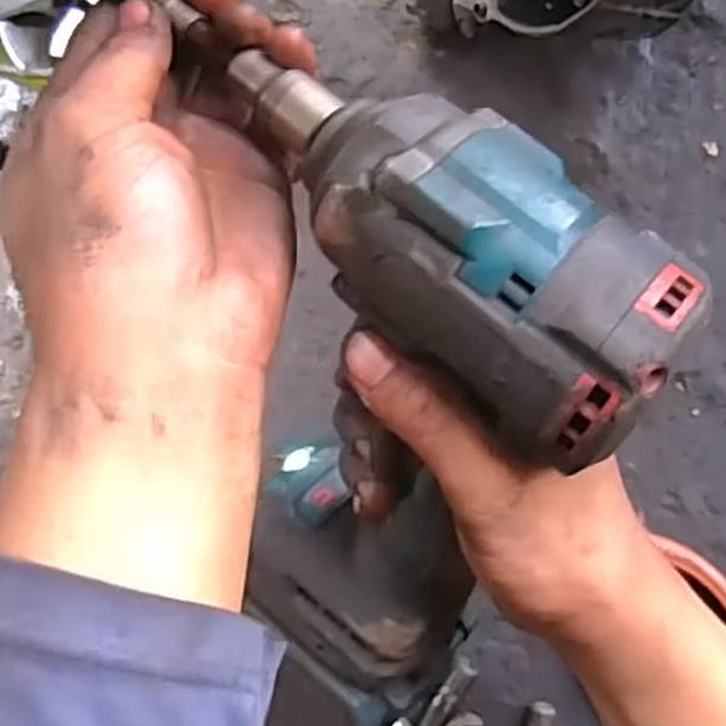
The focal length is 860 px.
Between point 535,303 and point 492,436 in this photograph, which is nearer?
point 535,303

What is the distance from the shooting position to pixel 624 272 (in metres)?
0.212

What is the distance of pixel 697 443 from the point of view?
0.477m

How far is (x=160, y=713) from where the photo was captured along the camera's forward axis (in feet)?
0.728

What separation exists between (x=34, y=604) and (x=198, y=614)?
0.036 m

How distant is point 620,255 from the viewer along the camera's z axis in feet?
0.709

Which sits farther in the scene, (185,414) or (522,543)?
(522,543)

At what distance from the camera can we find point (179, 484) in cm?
23.0

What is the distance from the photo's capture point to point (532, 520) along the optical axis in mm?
255

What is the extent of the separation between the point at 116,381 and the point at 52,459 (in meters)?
0.022

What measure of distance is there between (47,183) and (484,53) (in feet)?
1.206

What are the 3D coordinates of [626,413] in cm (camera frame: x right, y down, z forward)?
(6.4, 1.2, 20.7)

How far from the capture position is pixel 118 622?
0.719 feet

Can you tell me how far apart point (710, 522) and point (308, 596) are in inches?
9.60

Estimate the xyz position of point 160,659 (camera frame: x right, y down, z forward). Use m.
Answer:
(-0.043, 0.064, 0.222)

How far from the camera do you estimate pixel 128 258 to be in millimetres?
223

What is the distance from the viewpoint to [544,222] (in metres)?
0.216

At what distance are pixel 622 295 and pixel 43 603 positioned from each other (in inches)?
5.86

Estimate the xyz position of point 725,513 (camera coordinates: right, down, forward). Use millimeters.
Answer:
(200, 81, 472)
